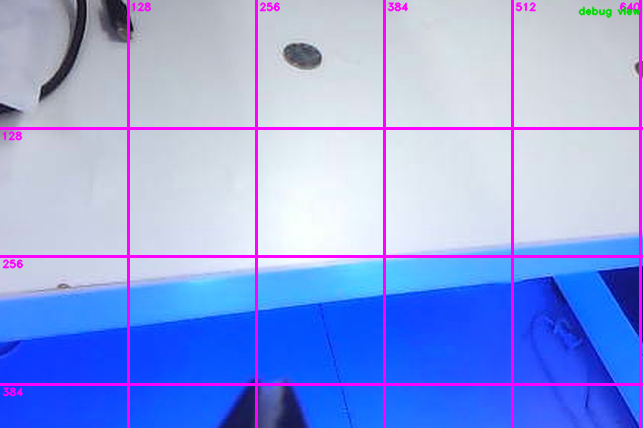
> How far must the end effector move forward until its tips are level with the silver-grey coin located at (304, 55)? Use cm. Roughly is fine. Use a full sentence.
Depth-wise, along the approach, the silver-grey coin located at (304, 55) lies in front of the fingers by 24 cm.
